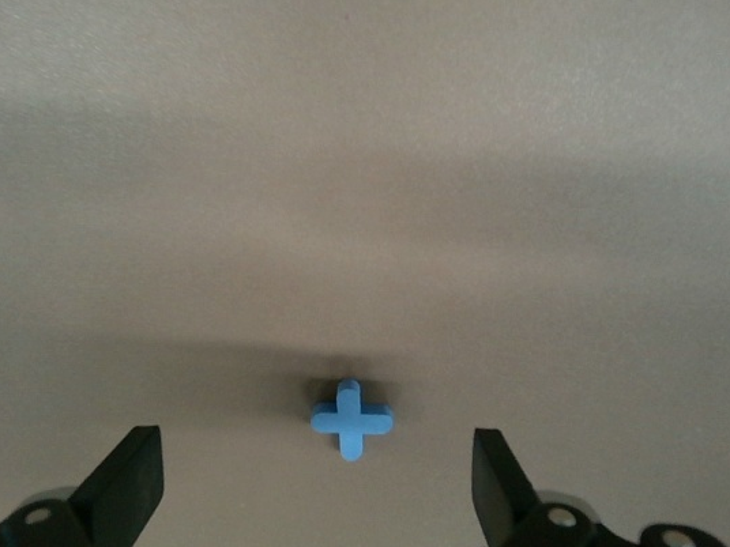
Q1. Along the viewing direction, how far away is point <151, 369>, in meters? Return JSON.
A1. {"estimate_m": 0.195}

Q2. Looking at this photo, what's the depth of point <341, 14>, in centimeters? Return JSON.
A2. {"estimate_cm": 16.4}

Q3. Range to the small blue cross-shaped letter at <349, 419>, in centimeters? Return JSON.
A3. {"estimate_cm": 19.4}

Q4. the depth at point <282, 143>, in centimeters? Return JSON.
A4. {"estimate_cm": 17.5}

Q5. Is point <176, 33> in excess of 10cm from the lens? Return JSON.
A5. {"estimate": true}

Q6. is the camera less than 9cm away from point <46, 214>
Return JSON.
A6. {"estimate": false}

